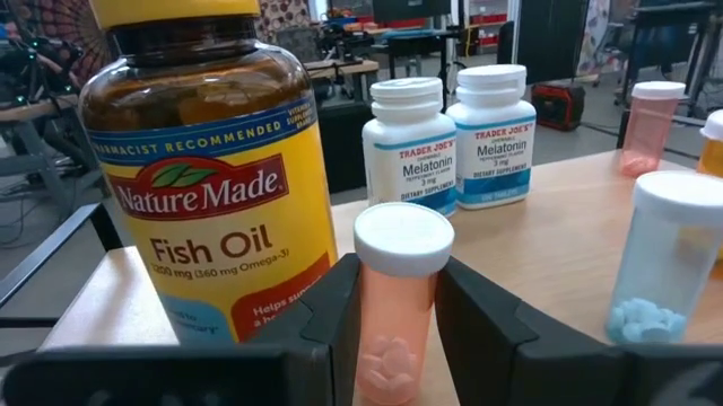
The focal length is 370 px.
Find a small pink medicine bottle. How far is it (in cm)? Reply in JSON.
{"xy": [402, 231], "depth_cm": 9.8}
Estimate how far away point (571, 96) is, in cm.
315.1
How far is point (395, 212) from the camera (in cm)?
10.5
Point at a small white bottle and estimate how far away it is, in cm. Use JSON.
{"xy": [493, 116], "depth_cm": 21.4}
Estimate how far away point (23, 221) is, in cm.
272.4
